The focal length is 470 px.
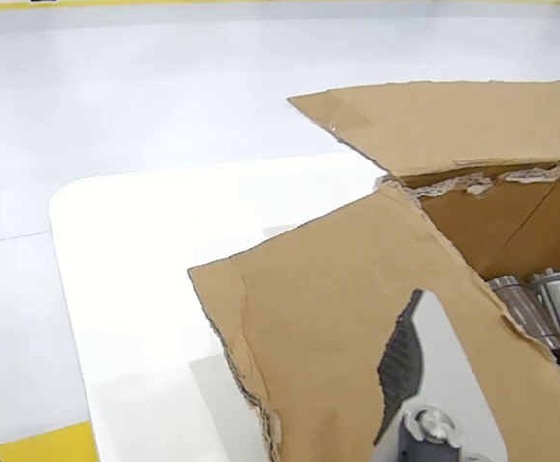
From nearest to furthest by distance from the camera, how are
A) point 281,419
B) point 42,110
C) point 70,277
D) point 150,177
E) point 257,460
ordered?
point 281,419
point 257,460
point 70,277
point 150,177
point 42,110

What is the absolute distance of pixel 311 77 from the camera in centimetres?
233.4

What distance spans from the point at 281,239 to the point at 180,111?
1712 mm

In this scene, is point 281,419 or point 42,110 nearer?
point 281,419

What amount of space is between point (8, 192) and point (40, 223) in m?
0.177

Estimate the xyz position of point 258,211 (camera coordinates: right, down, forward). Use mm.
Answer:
(-22, -19, 476)

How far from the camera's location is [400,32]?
10.015ft

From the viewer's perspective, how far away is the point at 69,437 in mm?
881

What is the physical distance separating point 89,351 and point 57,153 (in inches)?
53.95

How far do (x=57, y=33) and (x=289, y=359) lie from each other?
2.413 meters

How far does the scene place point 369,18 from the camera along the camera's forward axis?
10.275 ft

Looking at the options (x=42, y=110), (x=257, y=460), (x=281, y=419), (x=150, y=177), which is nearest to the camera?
(x=281, y=419)

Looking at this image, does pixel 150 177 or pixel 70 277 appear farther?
pixel 150 177

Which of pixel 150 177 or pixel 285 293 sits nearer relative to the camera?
pixel 285 293

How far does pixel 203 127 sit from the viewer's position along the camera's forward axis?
1.792 metres

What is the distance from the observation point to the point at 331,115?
32.4cm

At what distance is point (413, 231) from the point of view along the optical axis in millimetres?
248

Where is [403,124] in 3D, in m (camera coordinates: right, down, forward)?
(0.077, -0.067, 0.326)

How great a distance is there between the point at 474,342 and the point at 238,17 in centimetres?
282.1

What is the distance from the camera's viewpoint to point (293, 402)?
19.6 centimetres

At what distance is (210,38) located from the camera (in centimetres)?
242.7

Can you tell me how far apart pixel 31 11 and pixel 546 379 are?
2.748m

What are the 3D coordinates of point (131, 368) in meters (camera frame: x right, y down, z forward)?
(-0.101, 0.095, 0.305)
